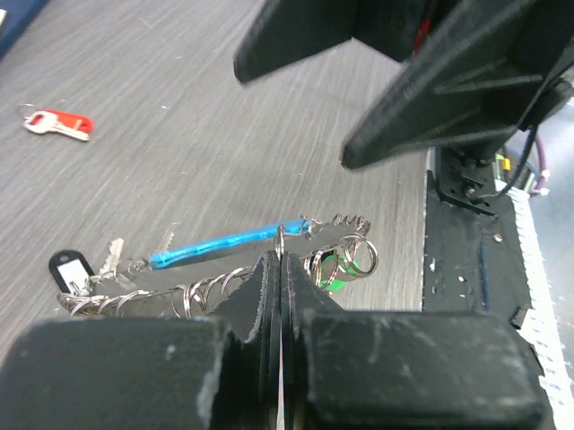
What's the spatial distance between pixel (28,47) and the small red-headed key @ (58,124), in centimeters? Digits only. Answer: 12.7
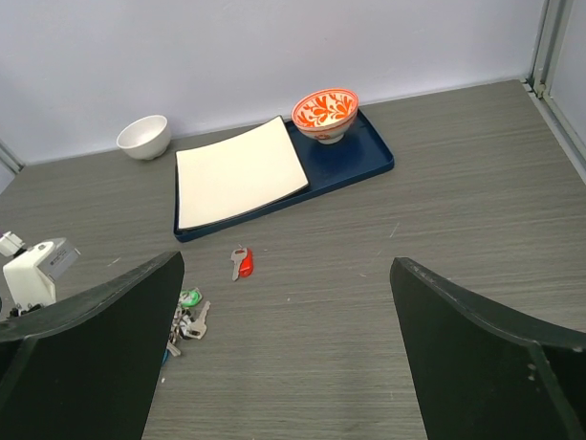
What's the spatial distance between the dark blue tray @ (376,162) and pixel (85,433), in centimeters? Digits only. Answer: 54.7
